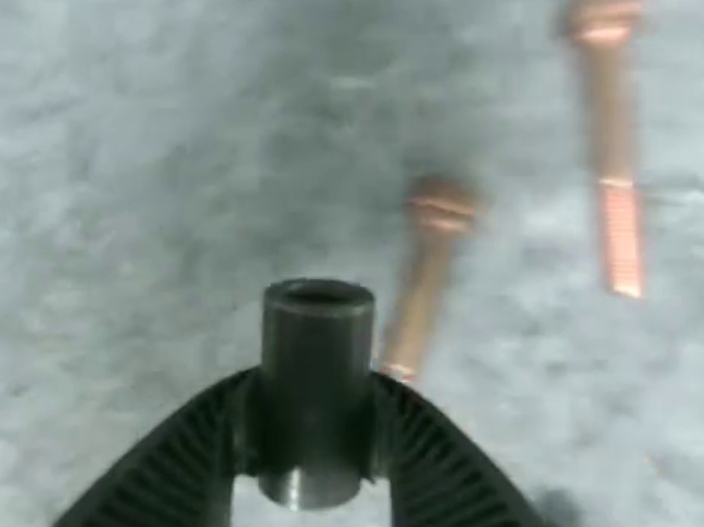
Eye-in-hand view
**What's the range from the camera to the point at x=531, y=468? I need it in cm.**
~16.5 centimetres

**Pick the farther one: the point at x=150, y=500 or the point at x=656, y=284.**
the point at x=656, y=284

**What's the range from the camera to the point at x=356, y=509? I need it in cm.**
~16.1 centimetres

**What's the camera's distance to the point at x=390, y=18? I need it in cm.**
~15.5 centimetres

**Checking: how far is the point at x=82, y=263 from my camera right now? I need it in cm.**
~15.1 centimetres

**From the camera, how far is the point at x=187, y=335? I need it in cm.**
~15.4 centimetres

